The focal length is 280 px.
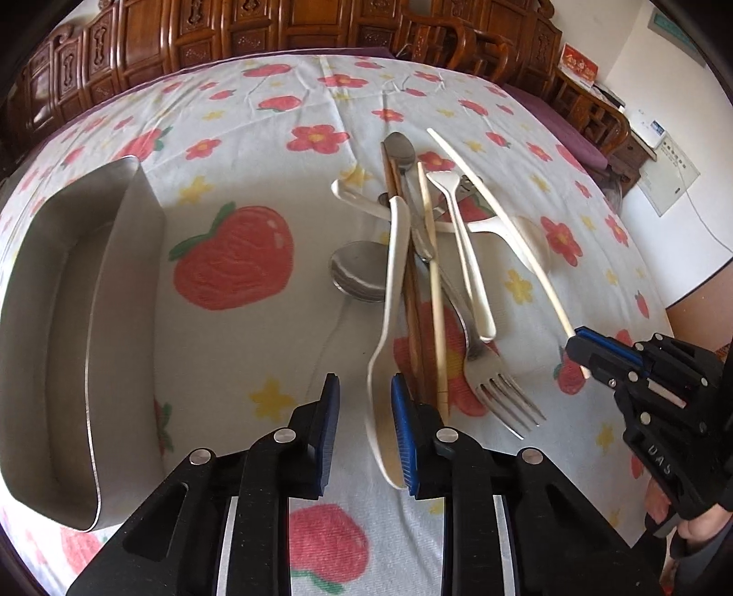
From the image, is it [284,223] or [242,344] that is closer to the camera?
[242,344]

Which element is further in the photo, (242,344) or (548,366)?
(548,366)

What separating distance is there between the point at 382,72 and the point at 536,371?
0.468 m

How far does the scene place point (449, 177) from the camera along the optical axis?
0.605 ft

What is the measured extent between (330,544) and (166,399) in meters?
0.108

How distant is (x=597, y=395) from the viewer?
0.493 feet

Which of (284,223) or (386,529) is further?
(284,223)

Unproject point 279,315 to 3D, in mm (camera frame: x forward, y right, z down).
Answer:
(143, -45, 2)

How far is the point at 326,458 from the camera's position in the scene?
0.081 meters

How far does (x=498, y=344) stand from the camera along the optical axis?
0.155 metres

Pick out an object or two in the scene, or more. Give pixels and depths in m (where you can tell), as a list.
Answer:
- steel fork [495, 381]: 0.144 m
- long steel tray [115, 275]
- cream spoon [394, 275]: 0.143 m
- steel spoon [358, 271]: 0.151 m

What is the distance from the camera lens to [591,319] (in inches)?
7.02

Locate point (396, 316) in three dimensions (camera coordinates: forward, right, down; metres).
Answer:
(0.143, 0.016, 0.002)

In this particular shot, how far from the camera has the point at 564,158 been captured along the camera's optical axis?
312 mm

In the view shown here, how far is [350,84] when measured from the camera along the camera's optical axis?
28.8 cm

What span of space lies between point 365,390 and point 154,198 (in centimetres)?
18.0

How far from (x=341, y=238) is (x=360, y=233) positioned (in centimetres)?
1.3

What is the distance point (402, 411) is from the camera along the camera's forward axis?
0.092 metres
